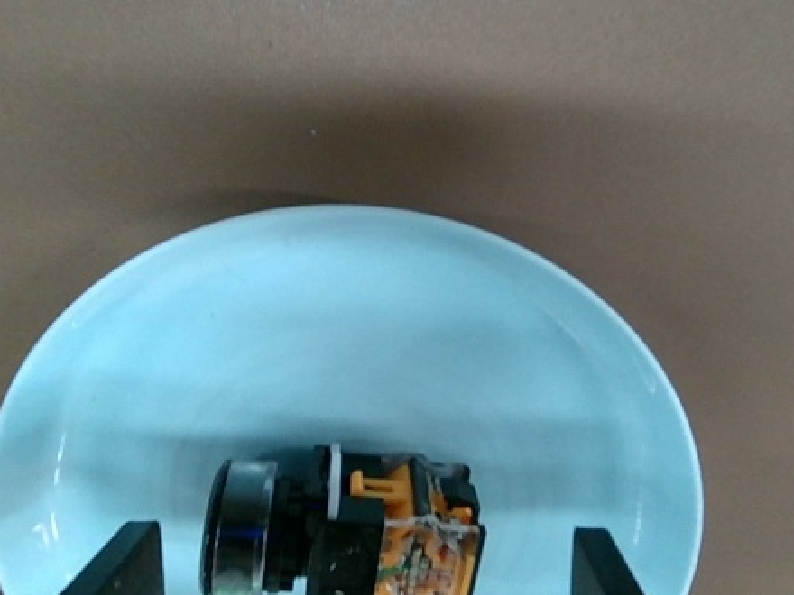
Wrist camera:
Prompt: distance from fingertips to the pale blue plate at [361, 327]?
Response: 52 millimeters.

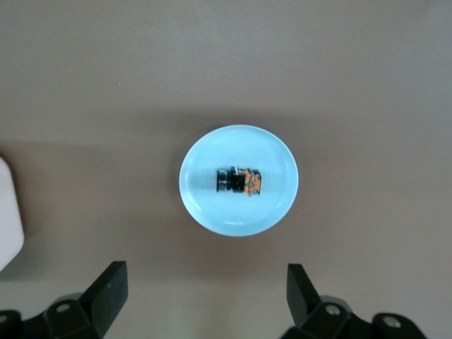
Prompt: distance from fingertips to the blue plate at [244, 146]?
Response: 276 millimeters.

